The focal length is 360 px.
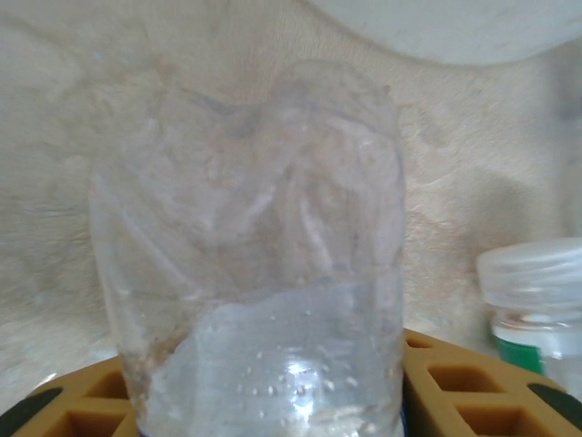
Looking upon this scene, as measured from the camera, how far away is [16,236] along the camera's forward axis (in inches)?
4.41

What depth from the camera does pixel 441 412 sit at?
2.15 inches

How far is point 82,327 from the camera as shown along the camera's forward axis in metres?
0.116

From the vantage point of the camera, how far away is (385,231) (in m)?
0.129

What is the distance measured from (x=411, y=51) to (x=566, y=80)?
8.0cm

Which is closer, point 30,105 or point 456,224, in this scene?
point 30,105

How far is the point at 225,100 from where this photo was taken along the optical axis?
0.413 feet

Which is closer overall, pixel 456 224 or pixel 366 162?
pixel 366 162

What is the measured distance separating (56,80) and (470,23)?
150 mm

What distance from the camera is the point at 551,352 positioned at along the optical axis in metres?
0.124

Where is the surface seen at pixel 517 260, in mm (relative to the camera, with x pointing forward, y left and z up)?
(126, -83, -16)

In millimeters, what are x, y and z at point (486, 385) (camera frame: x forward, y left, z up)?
(62, -35, -30)

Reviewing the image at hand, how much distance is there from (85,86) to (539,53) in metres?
0.185

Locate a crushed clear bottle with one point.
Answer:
(264, 273)

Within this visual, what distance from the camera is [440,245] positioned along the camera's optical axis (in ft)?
0.479

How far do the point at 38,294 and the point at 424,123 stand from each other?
153mm

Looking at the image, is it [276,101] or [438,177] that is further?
[438,177]

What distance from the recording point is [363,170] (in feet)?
0.395
